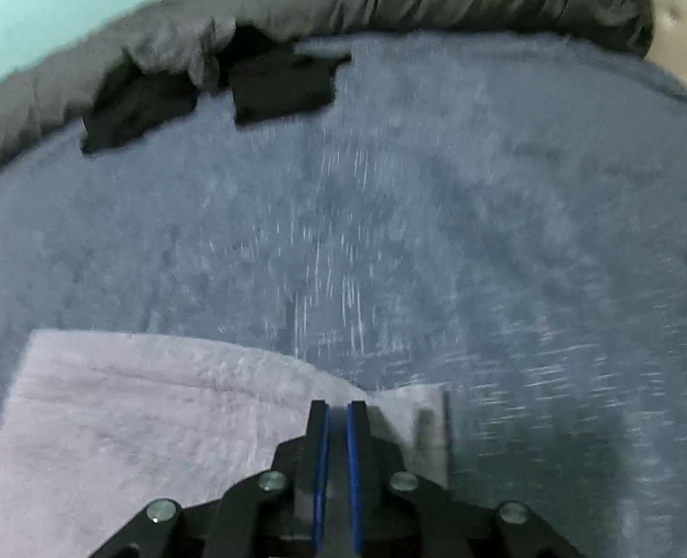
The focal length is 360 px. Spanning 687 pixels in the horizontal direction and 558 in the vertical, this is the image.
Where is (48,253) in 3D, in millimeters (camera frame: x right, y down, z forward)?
(-335, -41, 301)

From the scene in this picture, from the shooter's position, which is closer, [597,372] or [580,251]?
[597,372]

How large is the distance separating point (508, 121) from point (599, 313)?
22.5cm

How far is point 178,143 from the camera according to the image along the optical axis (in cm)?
38.1

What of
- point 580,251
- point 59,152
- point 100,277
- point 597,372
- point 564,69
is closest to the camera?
point 597,372

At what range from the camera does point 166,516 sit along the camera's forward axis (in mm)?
55

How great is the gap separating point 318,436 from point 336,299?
13.2cm

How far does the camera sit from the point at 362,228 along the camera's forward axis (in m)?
0.249

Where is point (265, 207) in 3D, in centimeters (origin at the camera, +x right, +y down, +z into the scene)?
(-6.3, -5.8, 28.0)

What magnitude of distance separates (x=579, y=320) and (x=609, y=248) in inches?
3.04

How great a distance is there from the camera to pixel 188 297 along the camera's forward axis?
240mm

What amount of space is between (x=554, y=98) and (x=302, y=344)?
1.328ft

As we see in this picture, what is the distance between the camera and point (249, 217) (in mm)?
276

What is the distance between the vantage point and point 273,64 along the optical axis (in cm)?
46.0

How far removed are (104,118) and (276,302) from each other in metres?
0.479

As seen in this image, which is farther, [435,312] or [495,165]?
[495,165]

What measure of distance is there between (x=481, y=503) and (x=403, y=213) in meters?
0.193

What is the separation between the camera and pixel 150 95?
1.368 ft

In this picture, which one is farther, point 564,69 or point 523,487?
point 564,69

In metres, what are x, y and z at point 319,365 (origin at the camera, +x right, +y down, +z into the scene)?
(-0.014, 0.048, 0.196)

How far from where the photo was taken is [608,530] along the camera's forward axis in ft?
0.338

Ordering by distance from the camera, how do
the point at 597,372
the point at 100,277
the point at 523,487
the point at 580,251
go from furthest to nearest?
the point at 100,277
the point at 580,251
the point at 597,372
the point at 523,487

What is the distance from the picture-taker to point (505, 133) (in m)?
0.298
